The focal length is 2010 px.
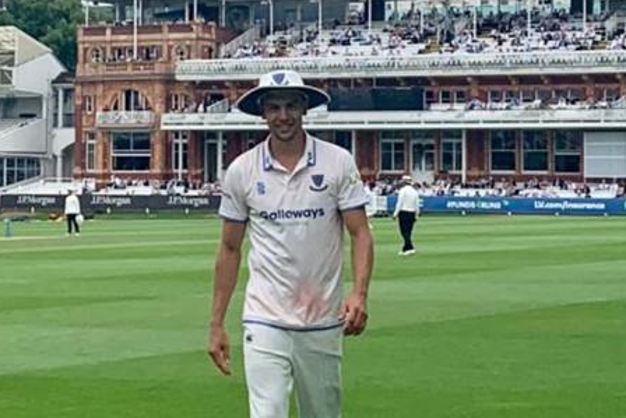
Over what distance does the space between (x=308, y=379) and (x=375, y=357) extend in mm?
9299

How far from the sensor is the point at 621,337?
835 inches

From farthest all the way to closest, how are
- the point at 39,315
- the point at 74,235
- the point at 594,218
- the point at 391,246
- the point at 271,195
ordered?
the point at 594,218
the point at 74,235
the point at 391,246
the point at 39,315
the point at 271,195

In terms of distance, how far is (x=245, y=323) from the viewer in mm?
10152

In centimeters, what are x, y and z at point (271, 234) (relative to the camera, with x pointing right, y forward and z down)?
(-21, 1006, 13)

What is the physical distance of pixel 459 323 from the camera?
23177 mm

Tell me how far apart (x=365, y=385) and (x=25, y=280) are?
1751cm

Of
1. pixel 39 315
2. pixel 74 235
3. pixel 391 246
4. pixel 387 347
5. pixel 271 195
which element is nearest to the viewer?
pixel 271 195

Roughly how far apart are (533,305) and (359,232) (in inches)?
634

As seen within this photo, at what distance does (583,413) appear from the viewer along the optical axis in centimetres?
1518

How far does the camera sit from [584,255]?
40994 mm

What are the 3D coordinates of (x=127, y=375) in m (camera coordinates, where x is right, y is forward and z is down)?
(-1.65, 18.08, 1.48)

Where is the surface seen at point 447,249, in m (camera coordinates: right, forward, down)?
(2.98, 44.52, 0.90)

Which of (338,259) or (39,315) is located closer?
(338,259)

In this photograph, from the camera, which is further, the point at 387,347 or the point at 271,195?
the point at 387,347

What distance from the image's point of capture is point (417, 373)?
1779 cm

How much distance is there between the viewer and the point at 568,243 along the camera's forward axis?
47.6 metres

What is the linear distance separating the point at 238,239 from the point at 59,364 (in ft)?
29.9

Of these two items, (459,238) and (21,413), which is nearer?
(21,413)

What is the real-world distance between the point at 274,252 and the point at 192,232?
50.9 m

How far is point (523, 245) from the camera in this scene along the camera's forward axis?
4695 cm

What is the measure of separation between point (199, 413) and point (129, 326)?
8.15m

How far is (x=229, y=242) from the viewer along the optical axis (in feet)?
33.8
